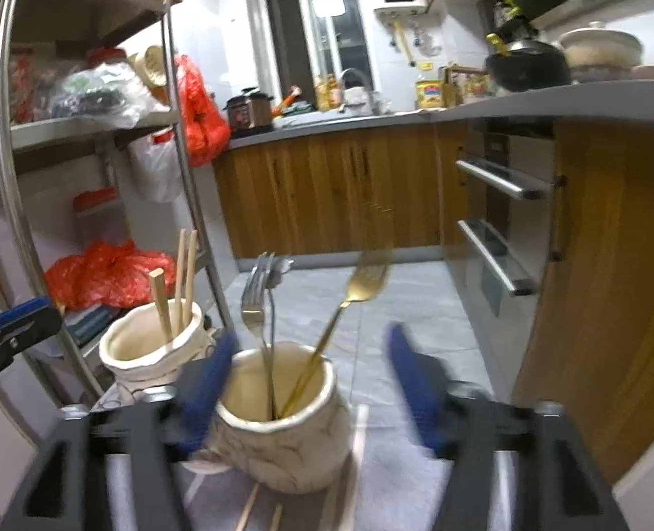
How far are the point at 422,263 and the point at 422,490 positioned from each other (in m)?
1.531

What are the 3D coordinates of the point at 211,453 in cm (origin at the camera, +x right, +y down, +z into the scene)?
(-7.9, 13.3, 17.5)

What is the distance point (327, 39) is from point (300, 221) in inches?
53.83

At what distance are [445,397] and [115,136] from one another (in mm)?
1011

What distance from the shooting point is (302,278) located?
1669 mm

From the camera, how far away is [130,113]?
51.3cm

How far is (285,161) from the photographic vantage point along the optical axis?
1.506 meters

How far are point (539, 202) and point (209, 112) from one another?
138.0 cm

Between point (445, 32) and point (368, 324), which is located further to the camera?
point (445, 32)

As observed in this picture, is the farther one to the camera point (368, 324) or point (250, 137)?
point (250, 137)

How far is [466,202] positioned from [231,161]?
1.195 m

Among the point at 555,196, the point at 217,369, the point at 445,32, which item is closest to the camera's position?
the point at 217,369

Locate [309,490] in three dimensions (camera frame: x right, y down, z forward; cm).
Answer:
(-1.1, 16.5, 18.1)

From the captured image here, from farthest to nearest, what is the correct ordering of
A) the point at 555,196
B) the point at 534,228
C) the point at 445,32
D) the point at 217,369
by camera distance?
the point at 445,32 → the point at 534,228 → the point at 555,196 → the point at 217,369

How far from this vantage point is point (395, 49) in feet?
5.264

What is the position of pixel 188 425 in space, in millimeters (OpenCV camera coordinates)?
(-36, 43, 68)

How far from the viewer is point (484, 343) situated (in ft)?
2.935

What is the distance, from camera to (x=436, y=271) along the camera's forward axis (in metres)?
1.520

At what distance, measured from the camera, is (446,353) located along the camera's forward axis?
3.249 ft

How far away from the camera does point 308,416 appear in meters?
0.153

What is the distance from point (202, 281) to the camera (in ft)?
4.443

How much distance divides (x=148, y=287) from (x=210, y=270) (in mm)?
297
